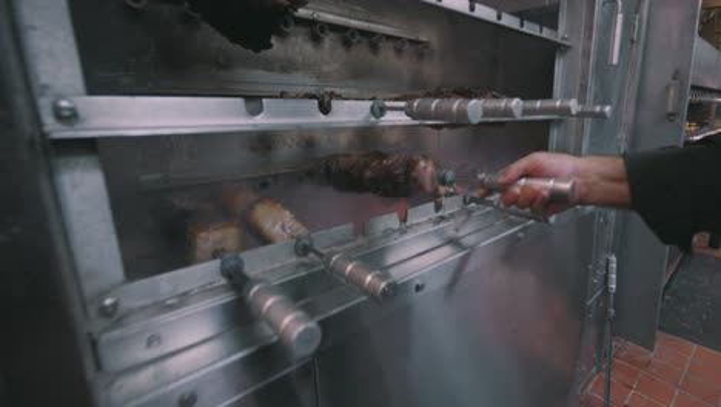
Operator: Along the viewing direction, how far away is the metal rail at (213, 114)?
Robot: 28.6 inches.
